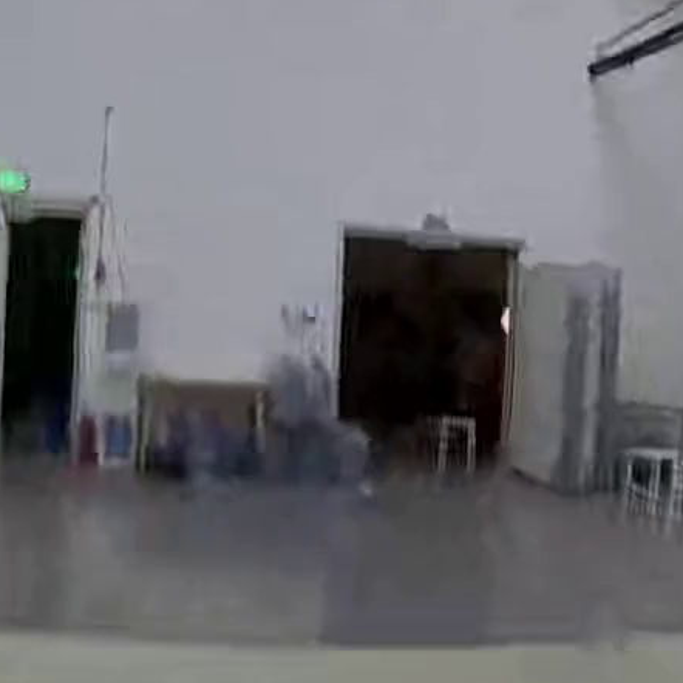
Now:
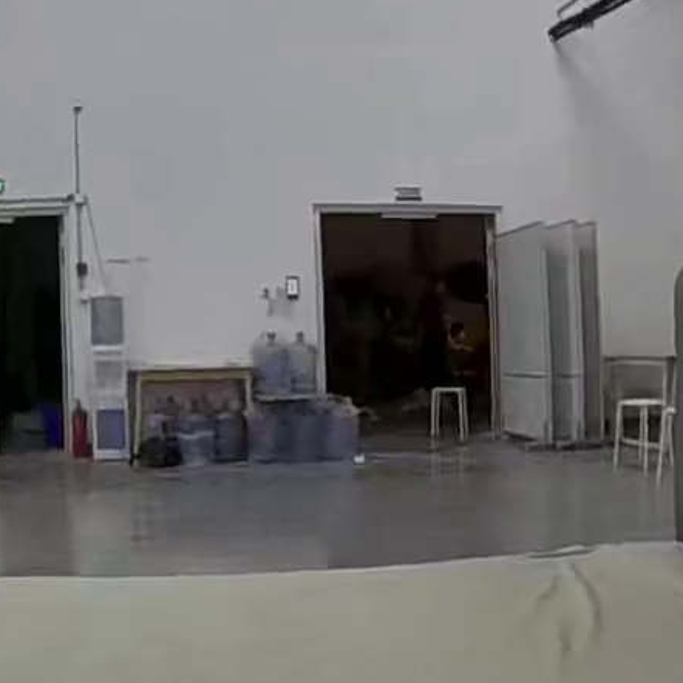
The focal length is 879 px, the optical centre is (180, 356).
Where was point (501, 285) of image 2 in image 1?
[520, 322]
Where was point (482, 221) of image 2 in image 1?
[506, 255]
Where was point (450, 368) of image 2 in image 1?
[458, 397]
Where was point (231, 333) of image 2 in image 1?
[245, 349]
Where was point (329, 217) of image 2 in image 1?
[354, 239]
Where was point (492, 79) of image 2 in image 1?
[525, 112]
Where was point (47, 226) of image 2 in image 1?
[66, 226]
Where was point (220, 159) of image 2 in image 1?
[248, 172]
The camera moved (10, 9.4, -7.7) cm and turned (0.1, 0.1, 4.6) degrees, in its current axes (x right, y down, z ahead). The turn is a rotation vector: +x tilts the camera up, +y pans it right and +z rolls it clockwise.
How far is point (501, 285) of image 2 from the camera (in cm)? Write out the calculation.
Same point in image 1: (520, 322)
Lens distortion: too large to triangulate
Depth ≈ 741.3 cm
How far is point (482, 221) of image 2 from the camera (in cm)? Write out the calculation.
Same point in image 1: (506, 255)
Lens distortion: too large to triangulate
Depth ≈ 774.2 cm
